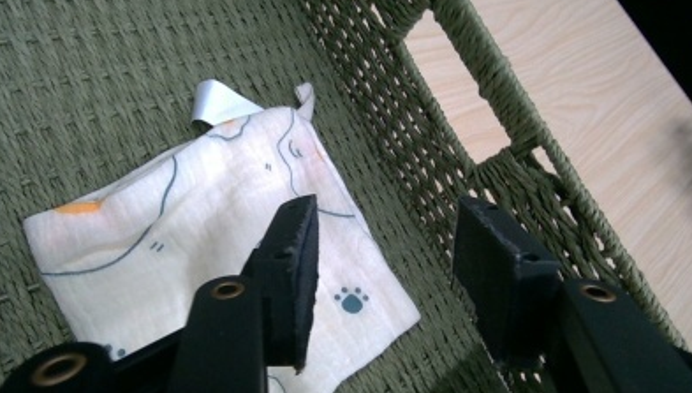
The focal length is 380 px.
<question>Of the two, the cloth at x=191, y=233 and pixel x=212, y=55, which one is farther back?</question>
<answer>pixel x=212, y=55</answer>
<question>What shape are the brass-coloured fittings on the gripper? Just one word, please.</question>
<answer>Round</answer>
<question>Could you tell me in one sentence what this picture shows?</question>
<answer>A black two-fingered gripper is held over a folded white cloth with a paw print and line drawings, lying in a green woven basket on a light wooden surface.</answer>
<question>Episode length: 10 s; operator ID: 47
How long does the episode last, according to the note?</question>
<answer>The episode lasts 10 s.</answer>
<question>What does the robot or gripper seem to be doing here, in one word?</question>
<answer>Grasping</answer>
